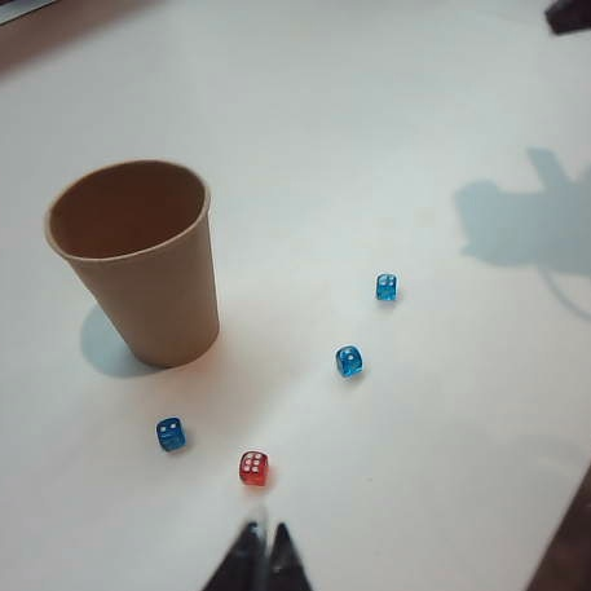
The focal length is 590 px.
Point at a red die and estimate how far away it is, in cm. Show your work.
Location: (254, 462)
Edges: (254, 451), (254, 484)
Span in the image = 484 − 451 = 33 px
True span ≈ 1.5 cm
Distance from the camera = focal length × true span ÷ span in the image = 590 × 1.5 ÷ 33 = 26.8 cm
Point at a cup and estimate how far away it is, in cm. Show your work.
Location: (127, 225)
Edges: (94, 171), (217, 331)
Span in the image = √((217 − 94)² + (331 − 171)²) = 202 px
True span ≈ 10.5 cm
Distance from the camera = focal length × true span ÷ span in the image = 590 × 10.5 ÷ 202 = 30.7 cm
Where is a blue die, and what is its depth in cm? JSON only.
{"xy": [171, 433], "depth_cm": 28.8}
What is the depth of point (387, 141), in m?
0.468
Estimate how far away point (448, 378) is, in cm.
31.5
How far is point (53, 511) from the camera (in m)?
0.277
